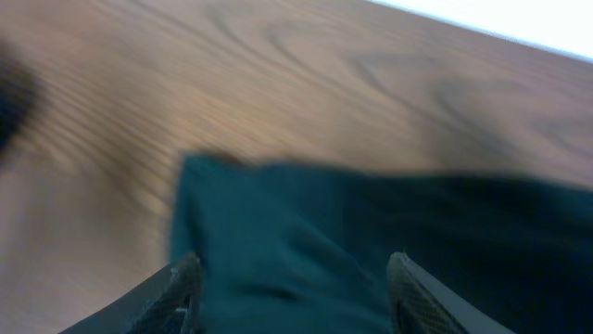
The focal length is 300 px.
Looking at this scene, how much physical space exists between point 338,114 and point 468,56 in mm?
160

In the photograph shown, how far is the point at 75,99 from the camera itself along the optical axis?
0.341 meters

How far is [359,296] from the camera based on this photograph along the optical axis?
0.804 ft

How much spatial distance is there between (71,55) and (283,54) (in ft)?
0.865

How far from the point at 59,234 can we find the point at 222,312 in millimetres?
176

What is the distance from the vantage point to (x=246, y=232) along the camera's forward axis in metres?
0.271

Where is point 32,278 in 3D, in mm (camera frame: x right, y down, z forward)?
(-235, 102, 268)

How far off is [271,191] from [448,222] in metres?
0.160

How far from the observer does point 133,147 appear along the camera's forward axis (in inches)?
12.29

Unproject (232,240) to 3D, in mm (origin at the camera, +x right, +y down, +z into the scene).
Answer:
(-55, 67, 269)

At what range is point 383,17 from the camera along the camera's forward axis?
13.99 inches

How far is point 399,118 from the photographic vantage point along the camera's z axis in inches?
11.96

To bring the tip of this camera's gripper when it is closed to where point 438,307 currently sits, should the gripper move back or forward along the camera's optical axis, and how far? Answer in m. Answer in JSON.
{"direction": "back", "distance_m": 0.032}

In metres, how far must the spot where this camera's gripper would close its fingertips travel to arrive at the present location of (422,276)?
0.038

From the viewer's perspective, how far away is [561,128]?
0.287 meters

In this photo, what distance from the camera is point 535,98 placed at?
11.85 inches

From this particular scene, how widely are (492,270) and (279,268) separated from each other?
176mm

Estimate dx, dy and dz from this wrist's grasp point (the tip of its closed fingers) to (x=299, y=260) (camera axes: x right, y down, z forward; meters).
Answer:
(0.005, 0.047, 0.164)

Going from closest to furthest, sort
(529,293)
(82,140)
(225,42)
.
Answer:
(529,293), (82,140), (225,42)

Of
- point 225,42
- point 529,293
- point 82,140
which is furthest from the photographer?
point 225,42

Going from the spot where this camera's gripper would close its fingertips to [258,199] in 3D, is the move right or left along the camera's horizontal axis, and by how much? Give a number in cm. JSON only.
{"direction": "left", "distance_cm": 3.3}

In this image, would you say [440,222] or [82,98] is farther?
[82,98]

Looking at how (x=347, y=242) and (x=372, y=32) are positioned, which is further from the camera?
(x=372, y=32)

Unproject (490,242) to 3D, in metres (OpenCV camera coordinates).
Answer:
(0.167, 0.065, 0.253)

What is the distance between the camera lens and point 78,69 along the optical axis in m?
0.358

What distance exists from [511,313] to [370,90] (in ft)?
0.757

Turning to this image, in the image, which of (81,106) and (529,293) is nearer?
(529,293)
